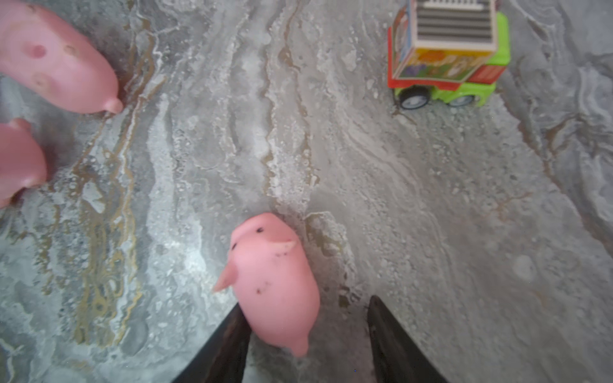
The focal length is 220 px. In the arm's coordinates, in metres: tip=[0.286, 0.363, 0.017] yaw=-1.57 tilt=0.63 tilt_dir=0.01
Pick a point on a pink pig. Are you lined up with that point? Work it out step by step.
Pink pig: at (272, 281)
Where the gripper would land if lowered vertically: (308, 310)
Error right in the picture ≈ -0.013 m
Error up in the picture ≈ 0.016 m
Picture right, in the arm's axes = (cos(yaw), sin(yaw)) = (cos(-1.57), sin(-1.57)) = (0.001, -1.000)
Picture up, in the arm's axes = (-sin(yaw), cos(yaw)) = (1.000, 0.001)
Move = error right × picture right + error up × picture up = -0.013 × (0.001, -1.000) + 0.016 × (1.000, 0.001) = (0.016, 0.013) m
Goal = tip + move = (0.286, 0.363) + (0.016, 0.013) = (0.302, 0.376) m
Length of the move = √(0.016² + 0.013²) = 0.021 m
Lined up (within 0.02 m)? 0.021 ≥ 0.02, so no
